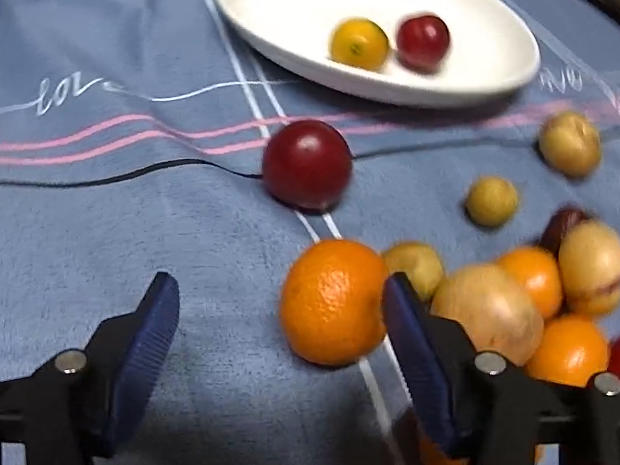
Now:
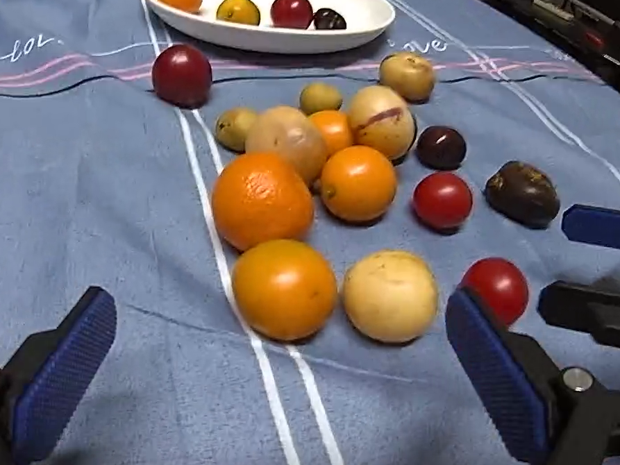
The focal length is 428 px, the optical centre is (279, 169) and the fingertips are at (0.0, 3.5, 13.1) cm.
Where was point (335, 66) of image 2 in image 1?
[482, 121]
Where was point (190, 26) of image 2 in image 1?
[293, 61]
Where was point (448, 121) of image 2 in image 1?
[607, 205]
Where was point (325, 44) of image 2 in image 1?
[475, 98]
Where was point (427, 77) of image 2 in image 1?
[596, 152]
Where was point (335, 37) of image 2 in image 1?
[488, 89]
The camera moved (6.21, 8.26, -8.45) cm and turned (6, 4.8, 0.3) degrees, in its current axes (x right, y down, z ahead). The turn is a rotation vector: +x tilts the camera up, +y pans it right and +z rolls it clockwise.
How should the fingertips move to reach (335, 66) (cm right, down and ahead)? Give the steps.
Same point in image 1: (482, 121)
Lens distortion: too large to triangulate
Depth: about 35.2 cm
Right of the camera: about 4.8 cm
Down from the camera: about -8.7 cm
Offset = (right, down, depth) - fingertips = (4.8, -8.7, 35.2) - (0.0, 3.5, 13.1) = (4.8, -12.2, 22.1) cm
Would the fingertips close on that exact spot? no
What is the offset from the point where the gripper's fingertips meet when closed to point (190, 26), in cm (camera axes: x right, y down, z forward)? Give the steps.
Same point in image 1: (293, 61)
Lens distortion: too large to triangulate
Depth: about 32.8 cm
Right of the camera: about -7.2 cm
Down from the camera: about -11.6 cm
Offset = (right, down, depth) - fingertips = (-7.2, -11.6, 32.8) - (0.0, 3.5, 13.1) = (-7.2, -15.1, 19.7) cm
Would the fingertips close on that exact spot? no
